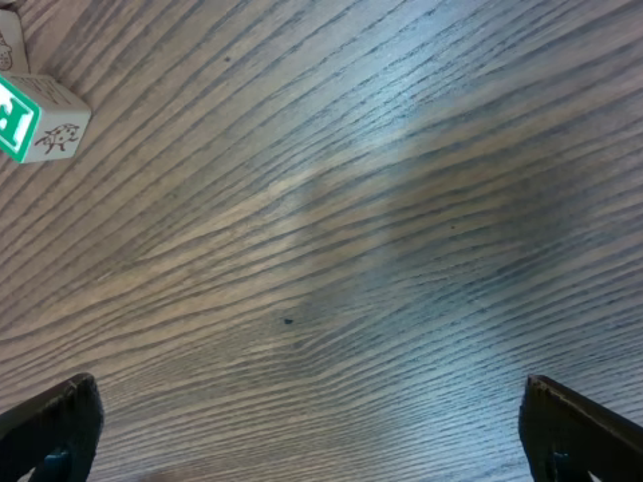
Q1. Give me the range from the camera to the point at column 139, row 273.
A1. 0.228 metres or so.

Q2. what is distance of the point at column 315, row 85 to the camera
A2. 0.180 metres, roughly.

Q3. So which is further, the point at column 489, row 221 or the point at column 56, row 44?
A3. Farther: the point at column 56, row 44

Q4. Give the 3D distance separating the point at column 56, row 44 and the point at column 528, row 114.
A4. About 0.215 metres.

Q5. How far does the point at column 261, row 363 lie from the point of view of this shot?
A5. Depth: 0.224 metres.

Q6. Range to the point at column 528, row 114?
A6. About 0.163 metres.

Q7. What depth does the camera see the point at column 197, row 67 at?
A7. It's about 0.190 metres away.

